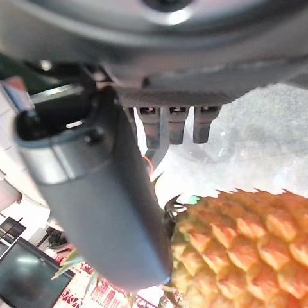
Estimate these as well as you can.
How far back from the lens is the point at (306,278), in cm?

About 9.9cm.

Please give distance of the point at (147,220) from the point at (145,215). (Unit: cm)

About 0.3cm.

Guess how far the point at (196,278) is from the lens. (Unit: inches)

4.7in from the camera.

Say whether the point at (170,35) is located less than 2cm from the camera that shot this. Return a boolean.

false

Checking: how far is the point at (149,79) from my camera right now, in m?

0.057m or so.

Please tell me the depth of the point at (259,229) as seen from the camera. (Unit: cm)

11.8cm, roughly.

